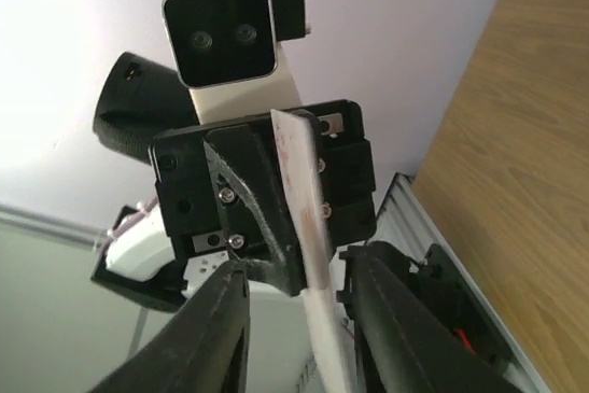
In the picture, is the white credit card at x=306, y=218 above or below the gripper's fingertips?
above
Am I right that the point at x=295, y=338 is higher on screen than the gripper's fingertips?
no
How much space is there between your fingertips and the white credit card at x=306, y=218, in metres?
0.022 metres
